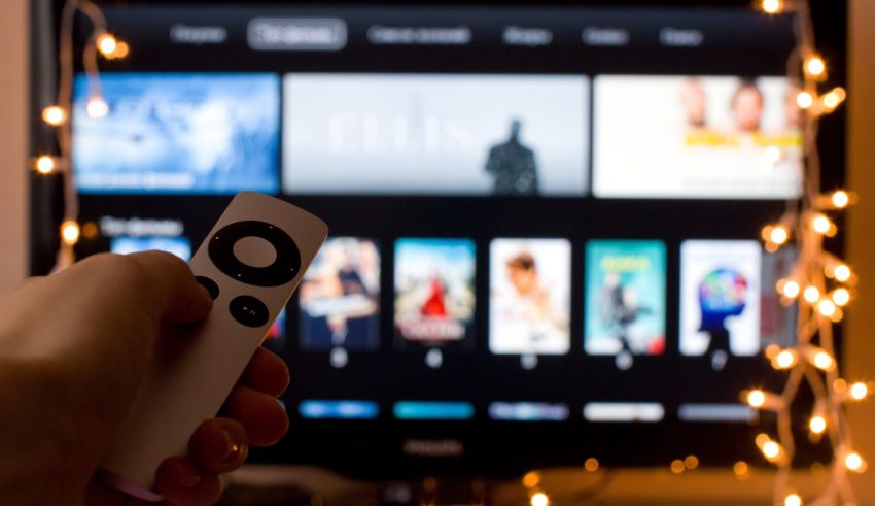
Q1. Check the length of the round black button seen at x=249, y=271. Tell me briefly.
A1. 0.028 metres.

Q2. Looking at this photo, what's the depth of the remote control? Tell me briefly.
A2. Close to 0.313 metres.

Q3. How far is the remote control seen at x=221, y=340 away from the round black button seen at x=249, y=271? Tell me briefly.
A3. Estimated: 0.024 metres.

